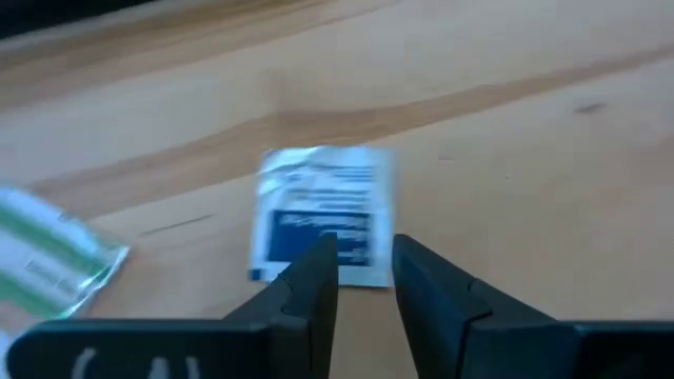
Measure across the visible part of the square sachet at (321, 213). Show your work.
Physical size ≈ 5.2 cm
Edge pixels: (254, 211), (393, 217)
Apparent size = sqrt((393 - 254)^2 + (217 - 211)^2) = 139 px
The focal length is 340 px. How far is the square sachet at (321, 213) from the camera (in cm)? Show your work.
Depth = focal length * physical size / apparent size = 340 * 5.2 / 139 = 12.7 cm
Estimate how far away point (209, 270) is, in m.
0.12
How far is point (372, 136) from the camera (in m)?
0.14
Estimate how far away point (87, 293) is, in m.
0.12
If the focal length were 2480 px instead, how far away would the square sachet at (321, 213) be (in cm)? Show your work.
Depth = focal length * physical size / apparent size = 2480 * 5.2 / 139 = 92.8 cm
